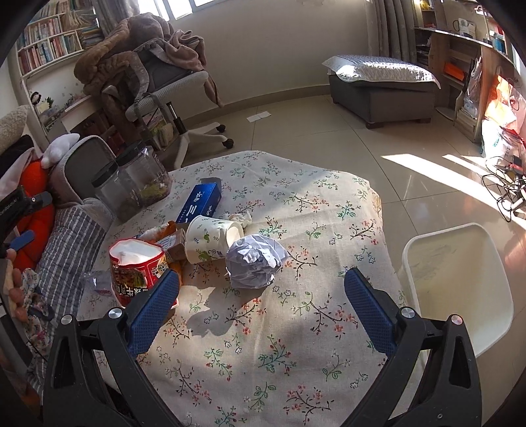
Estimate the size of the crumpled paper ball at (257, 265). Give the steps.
Actual size ≈ 7.3 cm
Edges: (255, 234), (259, 288)
Apparent size = √((259 - 255)² + (288 - 234)²) = 54 px
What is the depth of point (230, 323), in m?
0.245
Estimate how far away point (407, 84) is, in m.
0.703
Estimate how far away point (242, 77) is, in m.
1.430
